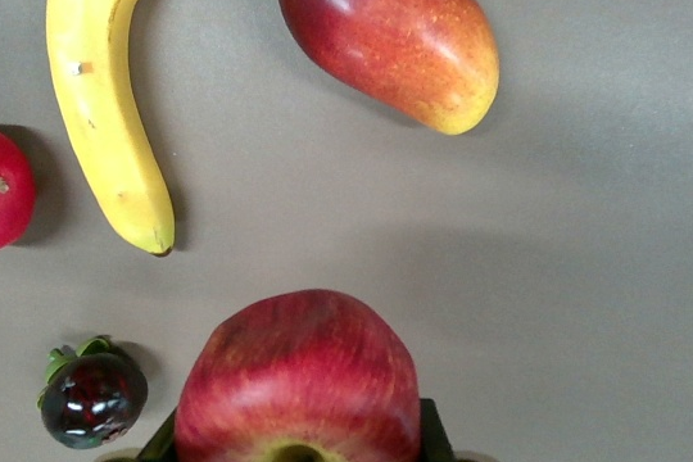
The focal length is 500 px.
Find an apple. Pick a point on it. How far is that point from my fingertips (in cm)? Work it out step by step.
Where the fingertips would meet: at (306, 436), depth ≈ 16.4 cm
Apple: at (298, 419), depth ≈ 11.4 cm
Forward = object depth - fingertip depth = 11.4 - 16.4 = -5.0 cm
Right of the fingertips ≈ 0.1 cm
Down from the fingertips ≈ -2.3 cm
Straight-line distance = sqrt(forward^2 + right^2 + down^2) = sqrt((-5.0)^2 + 0.1^2 + (-2.3)^2) = 5.5 cm
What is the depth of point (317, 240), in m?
0.303
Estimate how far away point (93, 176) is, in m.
0.260
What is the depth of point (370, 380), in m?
0.119
